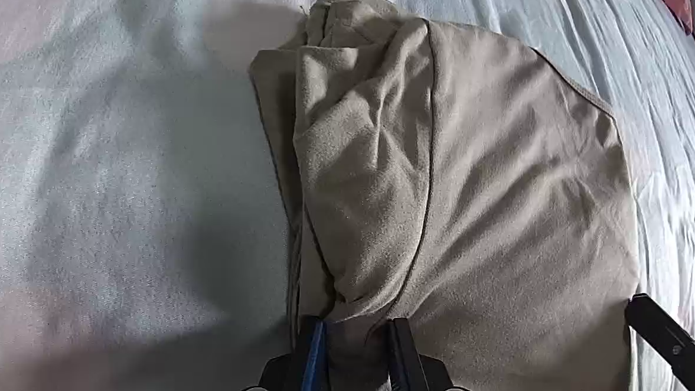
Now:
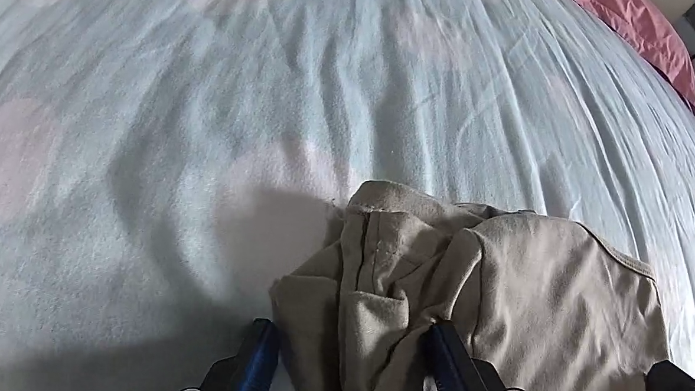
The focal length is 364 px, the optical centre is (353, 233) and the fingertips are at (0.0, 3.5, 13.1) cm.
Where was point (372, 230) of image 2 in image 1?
[331, 15]
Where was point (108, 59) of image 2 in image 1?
out of view
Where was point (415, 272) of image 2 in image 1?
[369, 45]
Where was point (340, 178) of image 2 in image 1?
out of view
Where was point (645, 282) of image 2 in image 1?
[605, 117]
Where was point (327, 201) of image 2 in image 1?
[298, 10]
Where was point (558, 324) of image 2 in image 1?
[507, 119]
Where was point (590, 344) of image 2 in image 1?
[541, 147]
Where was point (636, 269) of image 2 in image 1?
[595, 103]
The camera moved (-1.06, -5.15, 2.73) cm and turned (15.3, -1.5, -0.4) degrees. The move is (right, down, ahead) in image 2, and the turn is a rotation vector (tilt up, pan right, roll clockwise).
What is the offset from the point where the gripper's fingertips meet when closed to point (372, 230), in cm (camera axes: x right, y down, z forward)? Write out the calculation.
In image 1: (331, 15)
Lens distortion: too large to triangulate
Depth: about 12.6 cm
Right of the camera = (x - centre x) * depth / focal length = (372 - 353) * 12.6 / 364 = 0.7 cm
Down from the camera = (y - centre y) * depth / focal length = (230 - 233) * 12.6 / 364 = -0.1 cm
From the fingertips = (right, down, depth) - fingertips = (0.7, -0.1, 12.6) - (0.0, 3.5, 13.1) = (0.7, -3.6, -0.5) cm
Is that point where the fingertips would close? no
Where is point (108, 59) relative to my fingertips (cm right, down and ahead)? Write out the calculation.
In image 1: out of view, so can't triangulate
Depth: about 14.3 cm
Right of the camera: about -12.9 cm
Down from the camera: about -9.1 cm
From the fingertips = (right, down, depth) - fingertips = (-12.9, -9.1, 14.3) - (0.0, 3.5, 13.1) = (-12.9, -12.6, 1.2) cm
Is that point where the fingertips would close? no
